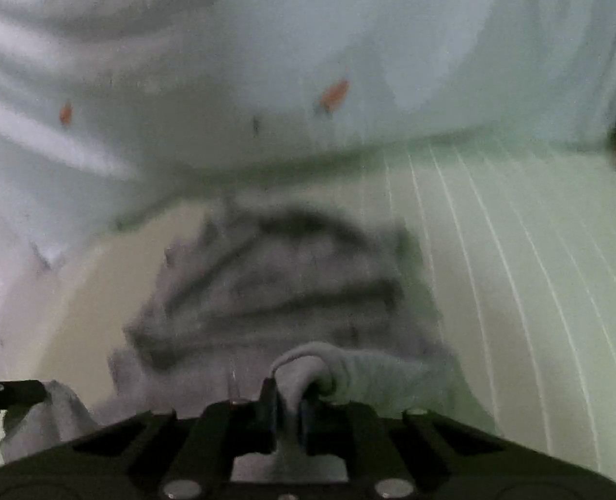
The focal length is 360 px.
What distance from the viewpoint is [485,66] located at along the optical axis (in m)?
0.395

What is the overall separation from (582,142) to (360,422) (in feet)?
1.903

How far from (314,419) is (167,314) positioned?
1.090 ft

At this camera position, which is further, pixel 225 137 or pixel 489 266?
pixel 225 137

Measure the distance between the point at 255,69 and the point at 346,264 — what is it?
0.978 ft

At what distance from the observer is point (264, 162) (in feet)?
1.924

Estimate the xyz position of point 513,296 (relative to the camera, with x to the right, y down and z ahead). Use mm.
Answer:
(185, 36, 288)

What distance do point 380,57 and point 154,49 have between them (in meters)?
0.298

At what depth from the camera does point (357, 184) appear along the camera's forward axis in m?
0.512

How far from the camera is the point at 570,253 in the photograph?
29.8 centimetres

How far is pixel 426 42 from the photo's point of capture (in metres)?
0.387

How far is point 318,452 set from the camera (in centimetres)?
8.1

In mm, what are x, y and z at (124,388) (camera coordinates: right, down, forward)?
(-201, 147, 340)

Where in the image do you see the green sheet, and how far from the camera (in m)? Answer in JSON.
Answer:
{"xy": [550, 275], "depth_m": 0.289}

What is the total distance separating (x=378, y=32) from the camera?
387 mm

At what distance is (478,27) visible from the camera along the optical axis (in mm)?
354

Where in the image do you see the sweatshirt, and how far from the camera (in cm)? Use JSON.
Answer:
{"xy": [284, 300], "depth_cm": 32.5}

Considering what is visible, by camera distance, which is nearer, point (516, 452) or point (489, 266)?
point (516, 452)

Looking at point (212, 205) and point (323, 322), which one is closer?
point (323, 322)
